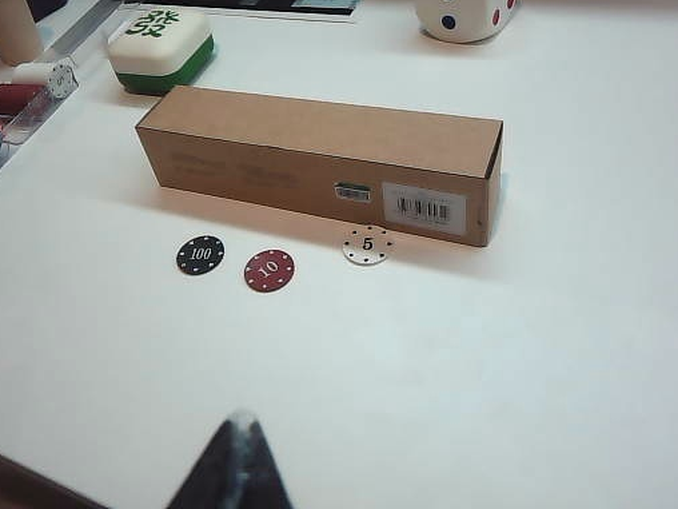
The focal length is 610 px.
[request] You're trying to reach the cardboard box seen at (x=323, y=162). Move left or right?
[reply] Right.
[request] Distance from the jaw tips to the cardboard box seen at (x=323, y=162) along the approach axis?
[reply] Approximately 330mm.
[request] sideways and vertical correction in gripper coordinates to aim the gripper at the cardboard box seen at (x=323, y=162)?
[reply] 22mm to the right, then 137mm down.
